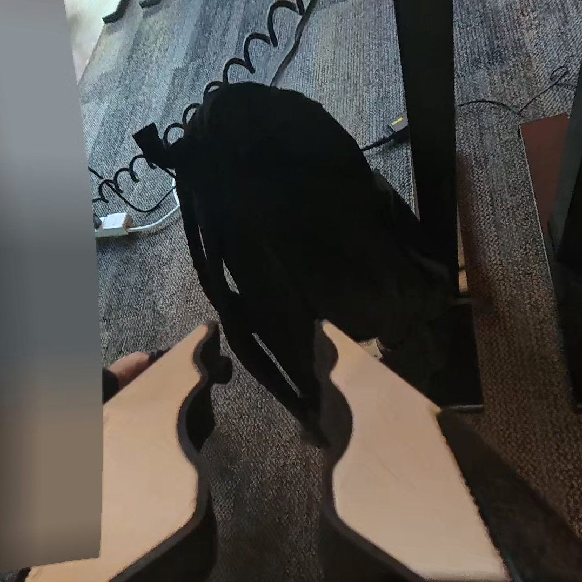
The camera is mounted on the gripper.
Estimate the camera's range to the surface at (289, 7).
About 154.5 cm from the camera.
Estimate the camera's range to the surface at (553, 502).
About 54.2 cm from the camera.
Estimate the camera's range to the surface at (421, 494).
About 7.3 cm from the camera.
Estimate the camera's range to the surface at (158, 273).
About 106.7 cm from the camera.
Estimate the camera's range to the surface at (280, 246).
About 47.8 cm from the camera.
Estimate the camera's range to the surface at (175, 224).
About 115.0 cm from the camera.
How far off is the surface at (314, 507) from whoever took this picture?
Maybe 63.1 cm.
